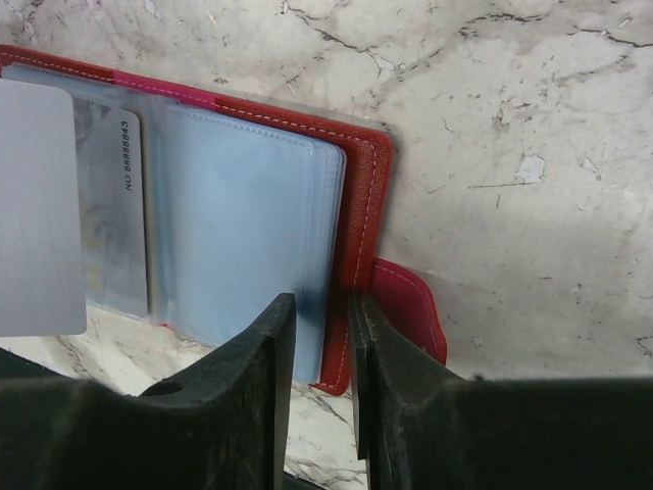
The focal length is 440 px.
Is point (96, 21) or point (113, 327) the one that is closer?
point (96, 21)

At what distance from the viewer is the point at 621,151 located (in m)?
0.11

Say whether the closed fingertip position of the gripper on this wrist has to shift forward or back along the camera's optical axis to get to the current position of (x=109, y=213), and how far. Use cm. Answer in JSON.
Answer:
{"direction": "forward", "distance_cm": 1.9}

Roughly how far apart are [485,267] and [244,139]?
0.08m

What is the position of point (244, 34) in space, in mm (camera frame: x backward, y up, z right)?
(-133, 63, -24)

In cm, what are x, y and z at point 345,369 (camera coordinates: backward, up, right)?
(-16.5, -4.6, 0.7)

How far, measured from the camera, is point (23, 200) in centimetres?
12.1

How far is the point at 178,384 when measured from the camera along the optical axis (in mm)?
76

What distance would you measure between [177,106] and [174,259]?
2.24 inches

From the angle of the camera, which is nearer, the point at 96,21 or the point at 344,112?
the point at 344,112

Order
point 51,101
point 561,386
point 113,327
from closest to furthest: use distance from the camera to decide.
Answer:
point 561,386 < point 51,101 < point 113,327

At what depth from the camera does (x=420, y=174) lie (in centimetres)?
12.8

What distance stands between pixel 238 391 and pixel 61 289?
3.62 inches

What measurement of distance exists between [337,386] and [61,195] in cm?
11.2

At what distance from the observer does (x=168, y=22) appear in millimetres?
141

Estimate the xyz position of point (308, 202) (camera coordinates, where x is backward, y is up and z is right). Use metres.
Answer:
(-0.137, 0.013, -0.005)

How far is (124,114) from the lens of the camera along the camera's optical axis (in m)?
0.15

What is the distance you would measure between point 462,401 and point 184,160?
0.14 metres

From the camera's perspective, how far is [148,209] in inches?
6.50

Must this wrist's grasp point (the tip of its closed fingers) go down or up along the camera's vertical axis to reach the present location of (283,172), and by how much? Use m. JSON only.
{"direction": "up", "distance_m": 0.042}

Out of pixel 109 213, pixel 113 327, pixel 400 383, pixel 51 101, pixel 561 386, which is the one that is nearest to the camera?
pixel 561 386

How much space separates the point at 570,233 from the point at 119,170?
0.15m

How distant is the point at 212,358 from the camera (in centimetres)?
9.1

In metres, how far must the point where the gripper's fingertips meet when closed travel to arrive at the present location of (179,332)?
0.07

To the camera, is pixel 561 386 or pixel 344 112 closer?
pixel 561 386

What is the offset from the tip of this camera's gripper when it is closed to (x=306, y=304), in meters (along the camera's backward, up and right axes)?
(-0.003, -0.001, -0.006)

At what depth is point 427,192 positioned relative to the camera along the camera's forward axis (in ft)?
0.42
